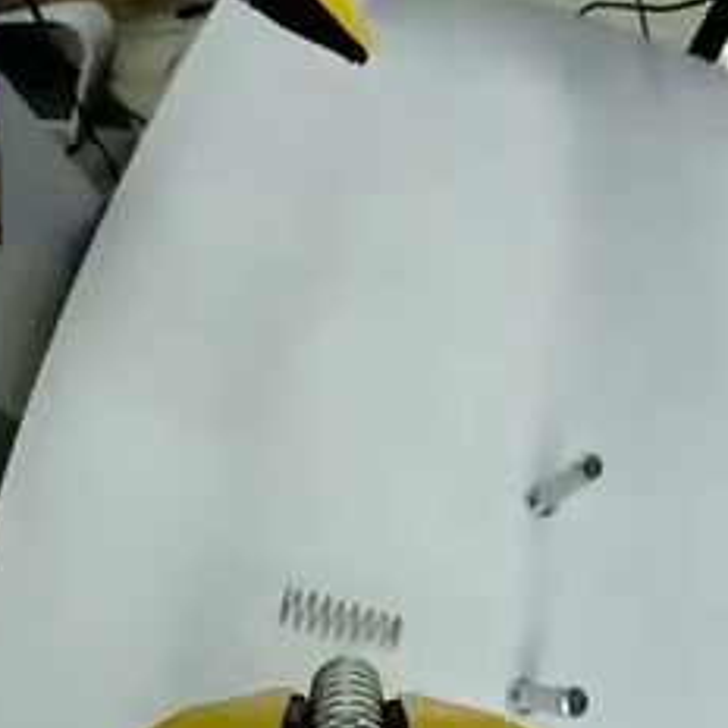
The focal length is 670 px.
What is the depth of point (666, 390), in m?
0.329
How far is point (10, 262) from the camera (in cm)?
30.7
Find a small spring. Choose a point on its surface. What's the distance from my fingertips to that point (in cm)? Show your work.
Where the fingertips would meet: pixel (352, 713), depth ≈ 12.5 cm
Small spring: pixel (315, 613), depth ≈ 27.8 cm
Forward = object depth - fingertip depth = 27.8 - 12.5 = 15.3 cm
Right of the fingertips ≈ -1.1 cm
Down from the fingertips ≈ 2.6 cm
Distance = √(forward² + right² + down²) = √(15.3² + (-1.1)² + 2.6²) = 15.6 cm
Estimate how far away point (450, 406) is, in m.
0.318
